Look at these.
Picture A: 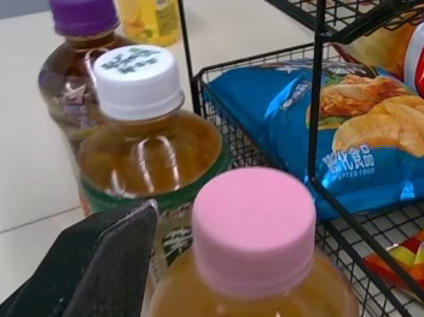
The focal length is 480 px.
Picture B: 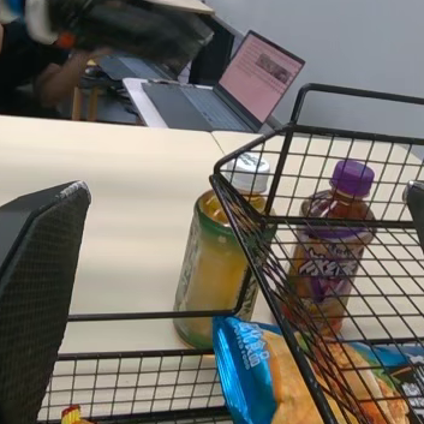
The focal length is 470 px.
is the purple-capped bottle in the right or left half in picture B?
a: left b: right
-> b
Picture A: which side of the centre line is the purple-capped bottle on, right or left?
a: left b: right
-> a
